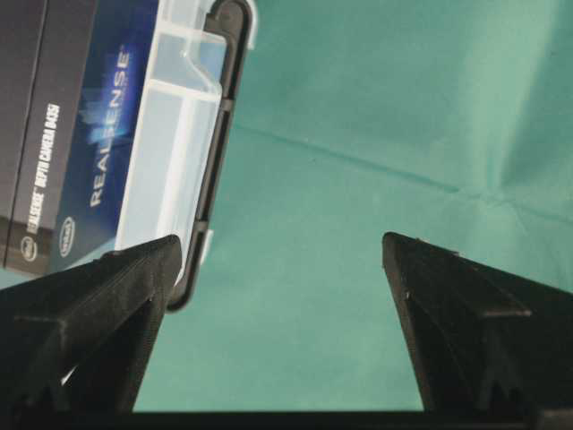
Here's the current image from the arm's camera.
Which lies at the greater depth: the spot at (144, 13) or the spot at (200, 348)? Reply in plain English.
Answer: Of the spot at (144, 13) and the spot at (200, 348), the one farther from the camera is the spot at (200, 348).
Could you check which is nearer to the camera, the spot at (283, 227) or the spot at (453, 268)? Reply in plain English.
Answer: Looking at the spot at (283, 227) and the spot at (453, 268), the camera sits closer to the spot at (453, 268).
Given 80 centimetres, is the spot at (555, 99) nearer the camera than that? (yes/no)
Answer: yes
Estimate how far from the lens the spot at (373, 289) is. Reply in plain English.
Answer: The spot at (373, 289) sits 38.6 centimetres from the camera.
Guess how far the spot at (183, 33) is from the lens. Reply in plain English.
Answer: The camera is separated from the spot at (183, 33) by 20.4 centimetres.
What is the true 3D distance from the spot at (183, 33) to the spot at (373, 289)? Reply in plain English.
Answer: The distance from the spot at (183, 33) to the spot at (373, 289) is 23.3 centimetres.
Find the real distance, not the image one, between the spot at (200, 348) and the spot at (283, 227). Reply in plain English.
Answer: The Euclidean distance from the spot at (200, 348) to the spot at (283, 227) measures 10.6 centimetres.
